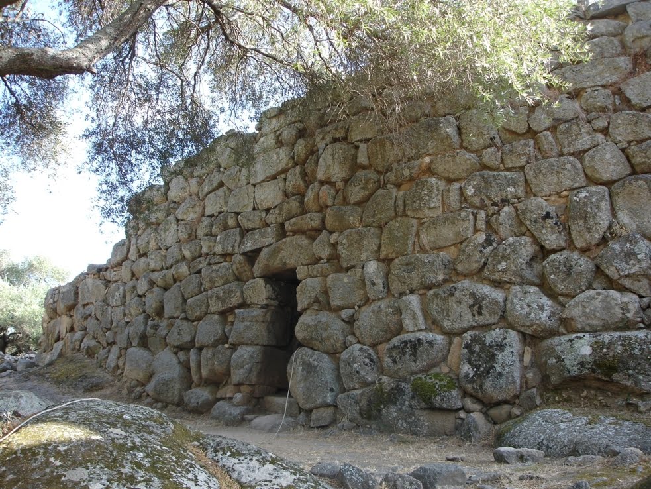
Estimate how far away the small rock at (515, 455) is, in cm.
362.1
